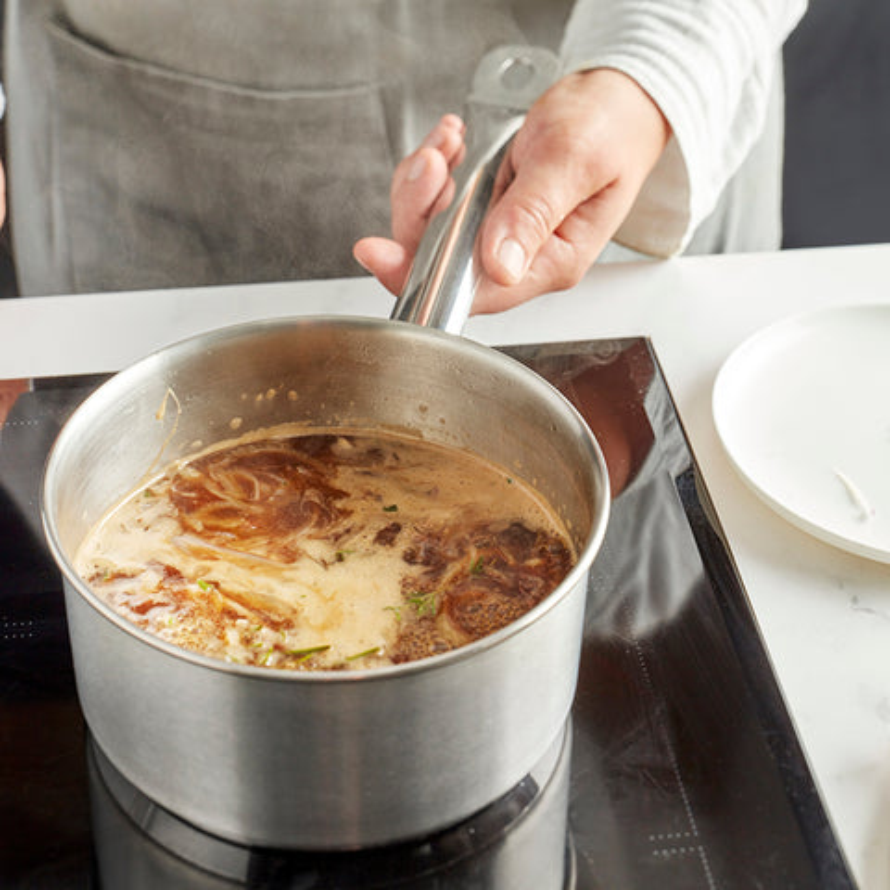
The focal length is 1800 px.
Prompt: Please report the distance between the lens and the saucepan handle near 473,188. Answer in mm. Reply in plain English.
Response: The camera is separated from the saucepan handle near 473,188 by 801 mm.

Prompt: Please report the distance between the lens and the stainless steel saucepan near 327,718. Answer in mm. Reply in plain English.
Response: The camera is separated from the stainless steel saucepan near 327,718 by 540 mm.

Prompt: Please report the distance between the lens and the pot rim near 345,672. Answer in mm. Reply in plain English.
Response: The camera is separated from the pot rim near 345,672 by 528 mm.

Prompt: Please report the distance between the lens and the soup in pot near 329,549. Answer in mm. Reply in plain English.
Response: The camera is separated from the soup in pot near 329,549 by 670 mm.

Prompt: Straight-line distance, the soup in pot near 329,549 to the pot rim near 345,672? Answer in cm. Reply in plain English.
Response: Measured in 3D, the distance from the soup in pot near 329,549 to the pot rim near 345,672 is 14.6 cm.

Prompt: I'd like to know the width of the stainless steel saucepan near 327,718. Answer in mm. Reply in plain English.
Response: In reality, the stainless steel saucepan near 327,718 is 176 mm wide.

